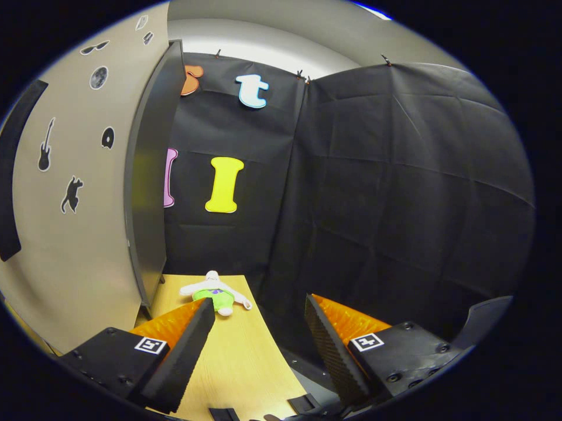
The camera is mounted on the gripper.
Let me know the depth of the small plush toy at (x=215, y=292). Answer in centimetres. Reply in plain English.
The camera is separated from the small plush toy at (x=215, y=292) by 54.2 cm.
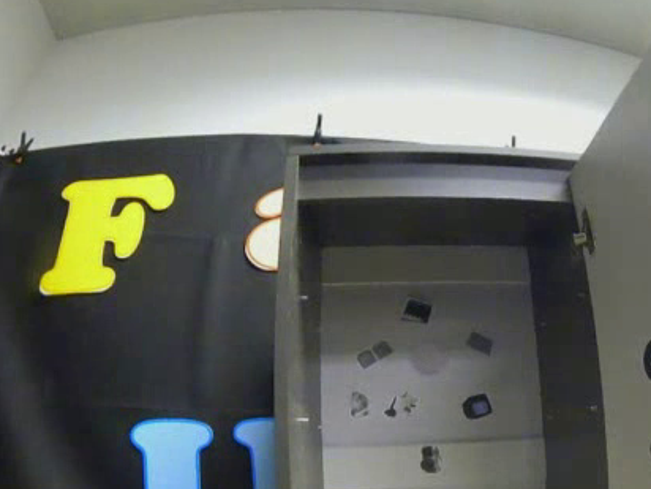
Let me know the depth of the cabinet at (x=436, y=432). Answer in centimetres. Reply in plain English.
The camera is separated from the cabinet at (x=436, y=432) by 71.5 cm.
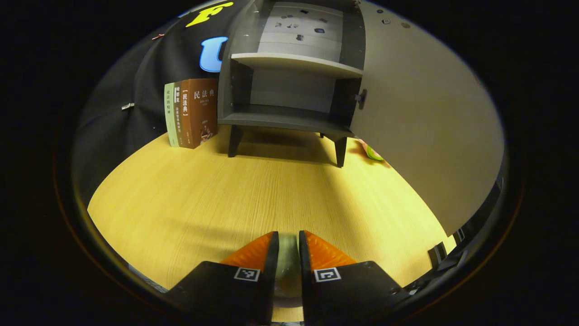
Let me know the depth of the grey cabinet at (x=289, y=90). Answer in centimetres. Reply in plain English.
The camera is separated from the grey cabinet at (x=289, y=90) by 51.4 cm.
